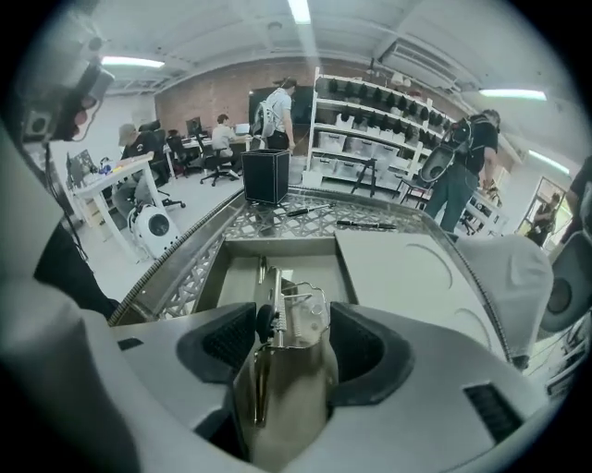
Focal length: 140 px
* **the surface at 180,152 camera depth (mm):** 2352
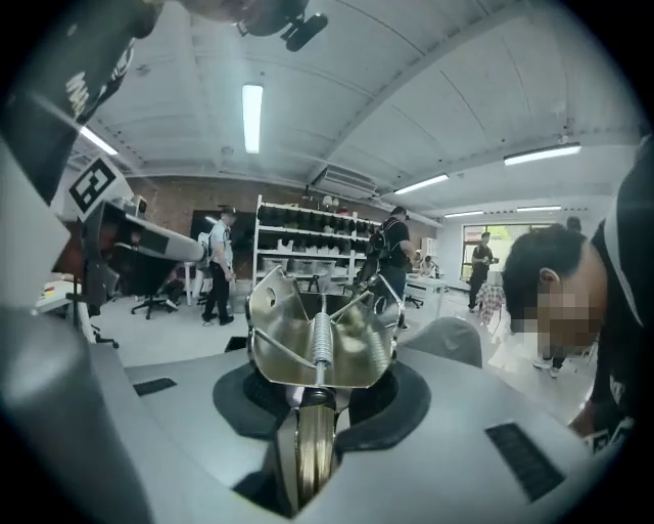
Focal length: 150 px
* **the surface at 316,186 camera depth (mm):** 3427
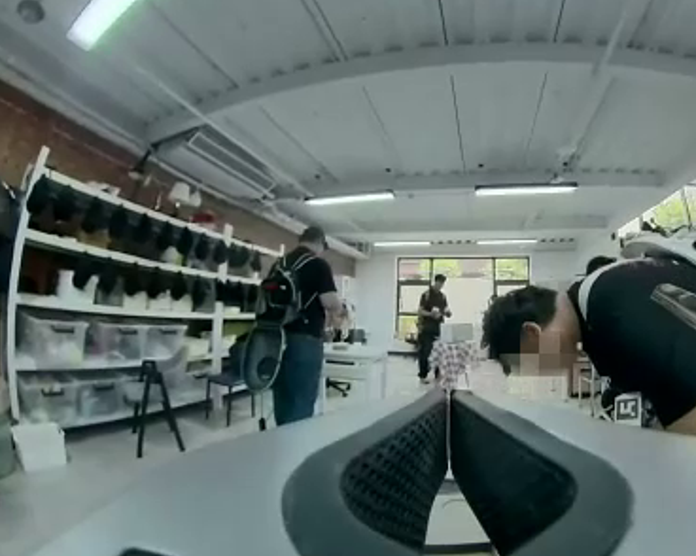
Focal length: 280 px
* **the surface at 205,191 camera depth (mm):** 3724
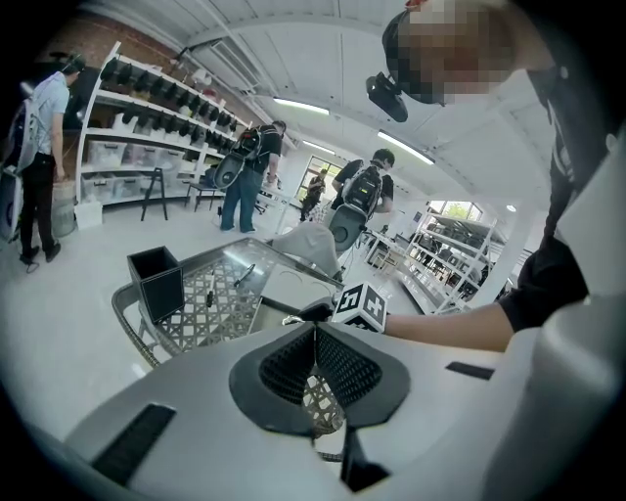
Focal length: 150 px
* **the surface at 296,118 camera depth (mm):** 3375
